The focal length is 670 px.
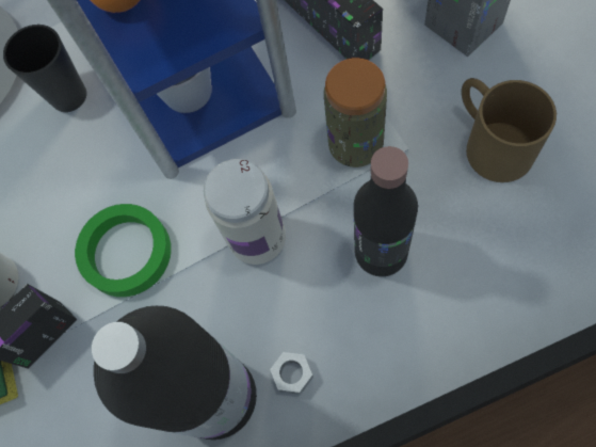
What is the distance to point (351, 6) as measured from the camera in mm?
762

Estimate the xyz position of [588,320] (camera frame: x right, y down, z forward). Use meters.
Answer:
(0.305, 0.102, 0.702)

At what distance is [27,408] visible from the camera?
2.371ft

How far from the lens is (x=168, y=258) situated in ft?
2.498

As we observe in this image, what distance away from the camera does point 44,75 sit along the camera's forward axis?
755 millimetres

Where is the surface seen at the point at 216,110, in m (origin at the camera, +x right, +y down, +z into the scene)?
(-0.099, -0.138, 0.809)

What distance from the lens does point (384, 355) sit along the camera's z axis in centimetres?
70.8

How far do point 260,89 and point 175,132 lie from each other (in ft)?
0.383

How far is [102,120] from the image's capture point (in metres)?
0.837

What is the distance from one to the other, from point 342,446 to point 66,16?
421 millimetres

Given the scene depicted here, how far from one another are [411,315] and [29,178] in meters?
0.487

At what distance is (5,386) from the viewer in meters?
0.704

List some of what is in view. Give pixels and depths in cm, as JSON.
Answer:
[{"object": "bottle", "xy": [171, 376], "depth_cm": 45.6}, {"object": "box", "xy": [25, 328], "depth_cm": 67.4}]

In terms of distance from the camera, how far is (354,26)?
0.754 meters
